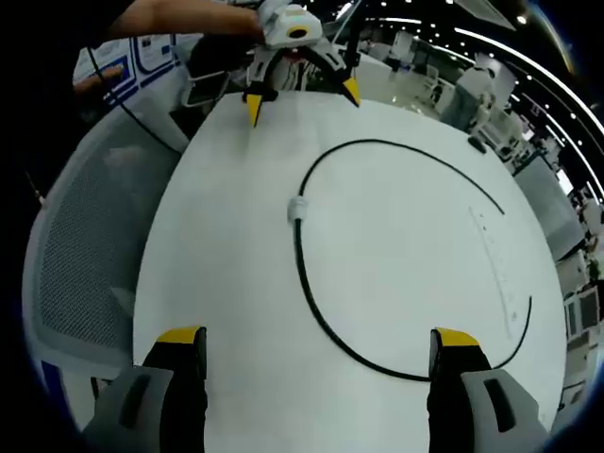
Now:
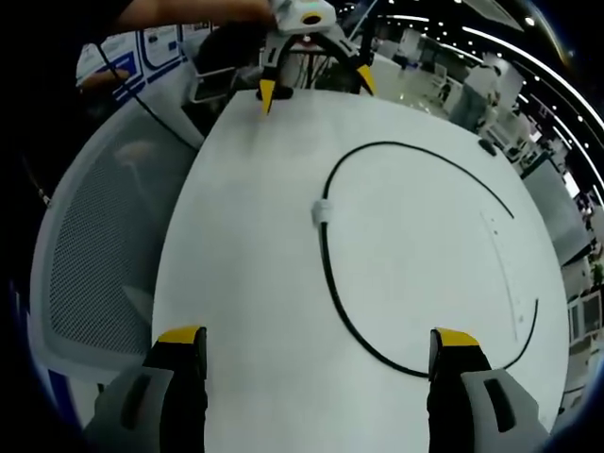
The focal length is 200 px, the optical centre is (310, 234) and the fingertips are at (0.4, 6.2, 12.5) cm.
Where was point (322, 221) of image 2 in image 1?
[296, 218]
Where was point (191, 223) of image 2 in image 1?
[173, 225]
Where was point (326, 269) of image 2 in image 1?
[299, 267]
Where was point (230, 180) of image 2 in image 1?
[212, 183]
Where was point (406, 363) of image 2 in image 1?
[394, 366]
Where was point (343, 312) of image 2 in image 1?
[317, 312]
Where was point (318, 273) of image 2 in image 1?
[292, 270]
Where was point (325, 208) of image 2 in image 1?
[300, 204]
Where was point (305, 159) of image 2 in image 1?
[286, 158]
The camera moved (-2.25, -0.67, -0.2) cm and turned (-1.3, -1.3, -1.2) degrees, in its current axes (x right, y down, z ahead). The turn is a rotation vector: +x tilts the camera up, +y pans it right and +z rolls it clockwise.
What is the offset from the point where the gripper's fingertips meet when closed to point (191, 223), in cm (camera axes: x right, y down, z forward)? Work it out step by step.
Match in image 1: (173, 225)
Lens distortion: too large to triangulate
Estimated depth ≈ 23.5 cm
Right of the camera ≈ -16.0 cm
Down from the camera ≈ -1.5 cm
Offset = (right, down, depth) - fingertips = (-16.0, -1.5, 23.5) - (0.4, 6.2, 12.5) = (-16.4, -7.7, 11.0) cm
If I closed now, would that point be between the fingertips? no
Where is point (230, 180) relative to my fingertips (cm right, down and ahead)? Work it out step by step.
Match in image 1: (212, 183)
Lens distortion: too large to triangulate
Estimated depth ≈ 27.8 cm
Right of the camera ≈ -12.0 cm
Down from the camera ≈ -8.1 cm
Offset = (right, down, depth) - fingertips = (-12.0, -8.1, 27.8) - (0.4, 6.2, 12.5) = (-12.4, -14.3, 15.3) cm
If I closed now, would that point be between the fingertips? no
